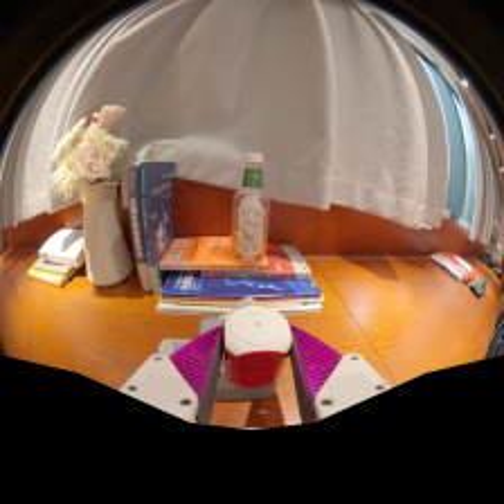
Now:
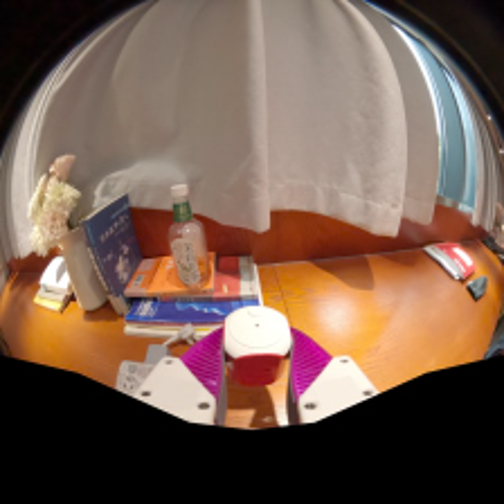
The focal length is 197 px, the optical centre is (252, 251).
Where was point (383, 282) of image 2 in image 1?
[404, 276]
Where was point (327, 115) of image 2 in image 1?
[367, 127]
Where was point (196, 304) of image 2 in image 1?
[249, 281]
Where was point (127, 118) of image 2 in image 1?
[187, 91]
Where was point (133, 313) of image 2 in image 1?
[172, 287]
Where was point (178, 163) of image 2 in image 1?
[236, 143]
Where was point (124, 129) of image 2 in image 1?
[182, 101]
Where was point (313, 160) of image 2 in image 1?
[354, 163]
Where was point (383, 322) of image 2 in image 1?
[414, 304]
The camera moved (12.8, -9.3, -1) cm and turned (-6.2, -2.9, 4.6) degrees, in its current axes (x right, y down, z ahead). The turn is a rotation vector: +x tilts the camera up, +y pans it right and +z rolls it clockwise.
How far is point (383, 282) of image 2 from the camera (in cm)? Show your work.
Same point in image 1: (404, 276)
Lens distortion: too large to triangulate
Estimated depth: about 44.2 cm
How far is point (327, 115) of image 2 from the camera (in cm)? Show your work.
Same point in image 1: (367, 127)
Lens distortion: too large to triangulate
Estimated depth: about 32.7 cm
